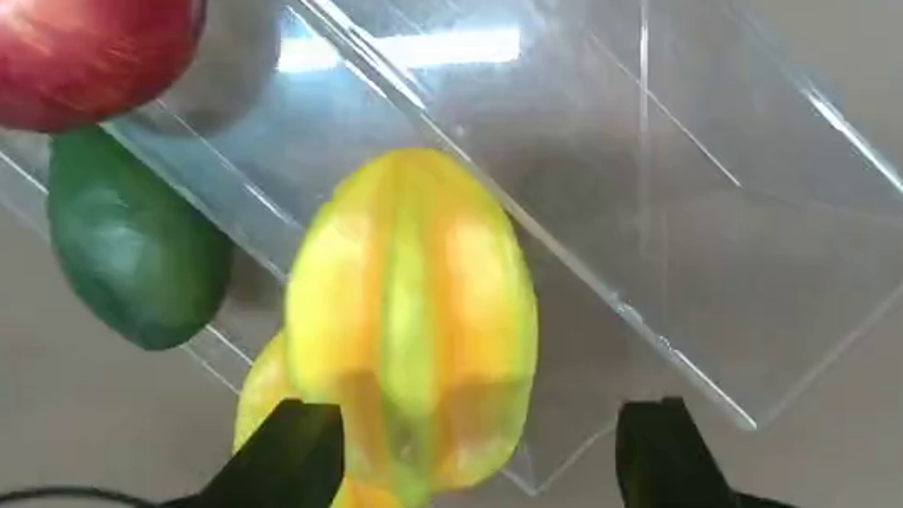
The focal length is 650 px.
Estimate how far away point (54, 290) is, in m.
0.31
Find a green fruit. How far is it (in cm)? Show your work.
Position in the image: (142, 256)
Opposite edges: (49, 179), (211, 318)
Size in pixels = sqrt((211 - 49)^2 + (318 - 179)^2) = 213 px
Physical size: about 7.5 cm
Depth = focal length * physical size / size in pixels = 650 * 7.5 / 213 = 22.9 cm
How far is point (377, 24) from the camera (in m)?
0.30
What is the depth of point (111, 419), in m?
0.33
